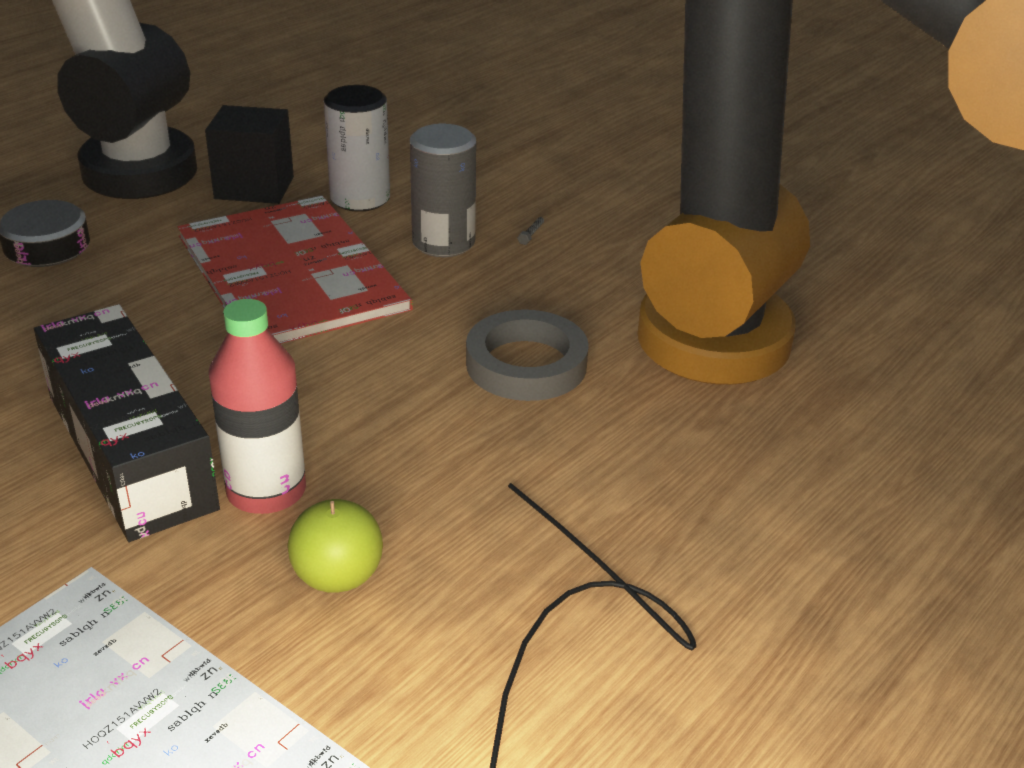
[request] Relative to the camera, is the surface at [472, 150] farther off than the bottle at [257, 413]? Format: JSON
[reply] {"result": true}
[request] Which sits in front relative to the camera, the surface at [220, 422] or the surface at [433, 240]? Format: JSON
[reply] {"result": "surface at [220, 422]"}
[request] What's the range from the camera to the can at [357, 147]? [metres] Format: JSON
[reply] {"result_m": 1.3}
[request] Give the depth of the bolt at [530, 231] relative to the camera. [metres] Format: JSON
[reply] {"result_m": 1.3}
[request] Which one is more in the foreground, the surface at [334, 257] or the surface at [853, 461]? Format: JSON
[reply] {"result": "surface at [853, 461]"}
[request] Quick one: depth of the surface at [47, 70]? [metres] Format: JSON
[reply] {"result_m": 1.6}
